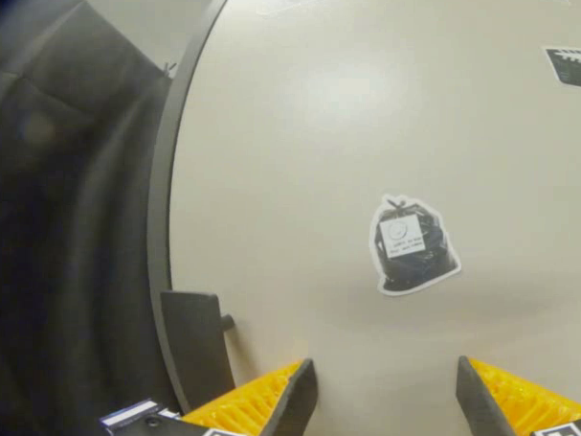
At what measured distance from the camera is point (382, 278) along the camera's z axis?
0.14 metres

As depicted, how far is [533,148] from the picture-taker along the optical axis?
12.0 cm

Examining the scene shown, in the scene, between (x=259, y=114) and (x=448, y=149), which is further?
(x=259, y=114)

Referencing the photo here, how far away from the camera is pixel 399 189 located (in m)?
0.14

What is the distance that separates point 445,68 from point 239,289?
0.18m

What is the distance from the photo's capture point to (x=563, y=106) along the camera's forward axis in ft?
0.38

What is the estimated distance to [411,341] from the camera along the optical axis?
0.13m

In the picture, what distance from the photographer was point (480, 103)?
135mm

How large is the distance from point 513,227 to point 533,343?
69mm

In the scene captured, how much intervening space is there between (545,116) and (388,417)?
0.21 m

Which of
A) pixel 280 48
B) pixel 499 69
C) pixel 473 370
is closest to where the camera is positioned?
pixel 473 370

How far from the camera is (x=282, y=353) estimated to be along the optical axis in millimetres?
154

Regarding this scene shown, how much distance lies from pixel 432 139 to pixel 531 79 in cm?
8.1

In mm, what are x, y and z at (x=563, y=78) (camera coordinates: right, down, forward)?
(151, -105, 117)

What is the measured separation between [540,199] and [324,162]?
113 millimetres

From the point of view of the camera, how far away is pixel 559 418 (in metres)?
0.05

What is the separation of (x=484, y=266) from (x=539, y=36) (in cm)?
18.4

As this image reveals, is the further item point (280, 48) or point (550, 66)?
point (280, 48)

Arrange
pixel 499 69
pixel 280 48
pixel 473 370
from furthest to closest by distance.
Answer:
pixel 280 48 > pixel 499 69 > pixel 473 370

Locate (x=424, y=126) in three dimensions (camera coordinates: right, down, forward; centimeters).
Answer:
(6.5, -5.5, 14.4)

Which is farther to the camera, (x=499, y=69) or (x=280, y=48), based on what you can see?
(x=280, y=48)

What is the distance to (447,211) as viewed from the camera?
0.13m

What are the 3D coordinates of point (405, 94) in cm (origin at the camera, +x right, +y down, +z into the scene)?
(5.7, -7.9, 15.2)
